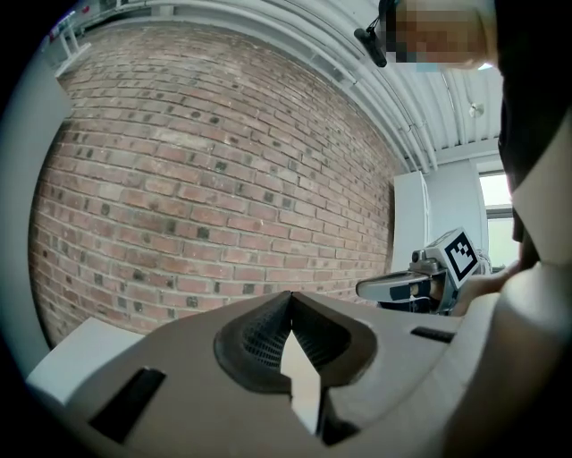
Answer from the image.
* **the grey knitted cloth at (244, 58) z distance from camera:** No grey knitted cloth in this image
